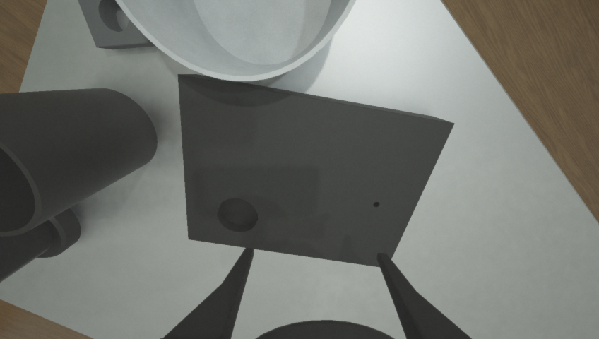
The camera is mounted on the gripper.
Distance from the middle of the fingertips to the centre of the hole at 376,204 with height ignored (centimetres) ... 6.0
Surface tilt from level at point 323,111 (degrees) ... 0
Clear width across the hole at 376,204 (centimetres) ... 0.6
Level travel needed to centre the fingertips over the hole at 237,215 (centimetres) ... 7.6
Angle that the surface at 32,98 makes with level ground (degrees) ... 90
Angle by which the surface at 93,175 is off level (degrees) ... 90
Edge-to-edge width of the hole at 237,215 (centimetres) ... 4.0
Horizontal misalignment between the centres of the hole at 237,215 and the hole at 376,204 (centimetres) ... 13.2
